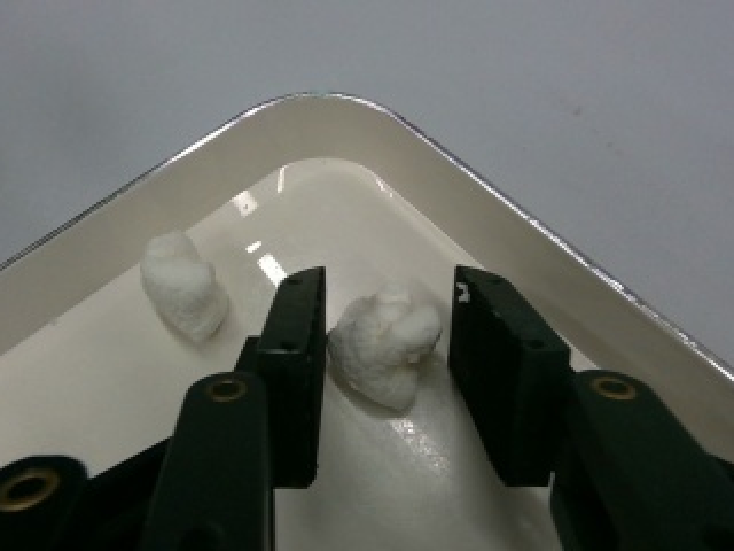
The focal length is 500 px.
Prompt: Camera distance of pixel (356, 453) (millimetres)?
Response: 103 mm.

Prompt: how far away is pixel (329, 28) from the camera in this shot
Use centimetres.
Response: Close to 17.6 cm.

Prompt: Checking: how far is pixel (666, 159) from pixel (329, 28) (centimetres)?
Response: Approximately 11.6 cm.

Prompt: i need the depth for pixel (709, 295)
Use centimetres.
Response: It's 11.8 cm away.

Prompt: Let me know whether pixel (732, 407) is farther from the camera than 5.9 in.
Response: No.

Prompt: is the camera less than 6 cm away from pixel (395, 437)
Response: No.

